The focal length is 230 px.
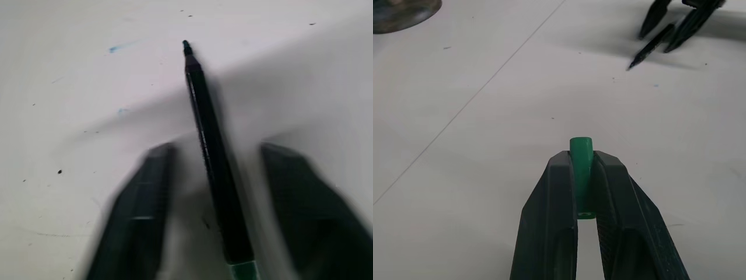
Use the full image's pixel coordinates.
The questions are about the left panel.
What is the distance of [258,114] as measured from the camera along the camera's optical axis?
0.103 meters

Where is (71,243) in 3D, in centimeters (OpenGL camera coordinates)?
(-4.7, -4.4, -9.5)

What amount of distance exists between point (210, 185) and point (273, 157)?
27 millimetres

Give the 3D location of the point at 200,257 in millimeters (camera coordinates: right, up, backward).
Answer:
(7, -45, -88)

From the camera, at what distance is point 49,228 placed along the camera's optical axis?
3.86 inches

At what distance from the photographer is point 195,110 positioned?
0.335ft

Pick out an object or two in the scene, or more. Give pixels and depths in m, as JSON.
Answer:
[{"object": "black marker", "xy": [212, 157], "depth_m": 0.093}]

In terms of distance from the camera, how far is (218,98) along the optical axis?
0.107 m

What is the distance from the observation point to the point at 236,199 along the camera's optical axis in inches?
3.49

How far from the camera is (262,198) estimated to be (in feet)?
0.303

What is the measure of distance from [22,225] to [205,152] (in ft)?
0.280

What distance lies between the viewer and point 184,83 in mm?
111

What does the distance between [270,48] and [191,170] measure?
0.072m

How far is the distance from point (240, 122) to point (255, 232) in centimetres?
4.6

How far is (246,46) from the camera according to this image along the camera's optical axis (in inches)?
4.50
